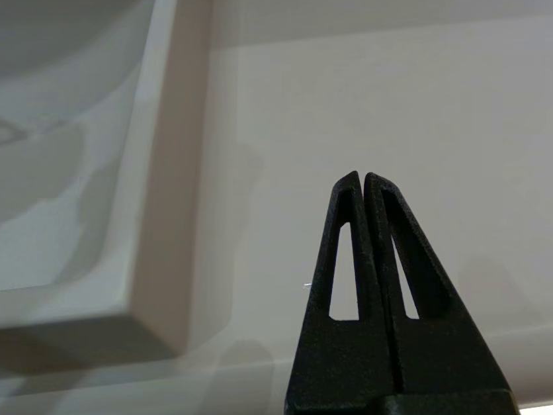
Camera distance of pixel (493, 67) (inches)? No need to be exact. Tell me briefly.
Pixel (493, 67) has a depth from the camera of 11 in.
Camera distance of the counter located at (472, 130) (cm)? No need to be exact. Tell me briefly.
The estimated depth of the counter located at (472, 130) from the camera is 26 cm.
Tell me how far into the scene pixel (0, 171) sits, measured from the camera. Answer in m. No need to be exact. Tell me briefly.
Pixel (0, 171) has a depth from the camera of 0.36 m.
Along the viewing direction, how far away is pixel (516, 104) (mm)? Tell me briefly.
From the lens, pixel (516, 104) is about 262 mm away.
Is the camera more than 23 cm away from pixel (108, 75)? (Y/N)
Y
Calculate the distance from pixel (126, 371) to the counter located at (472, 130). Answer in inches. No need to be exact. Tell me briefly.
Between pixel (126, 371) and the counter located at (472, 130), the distance is 9 in.
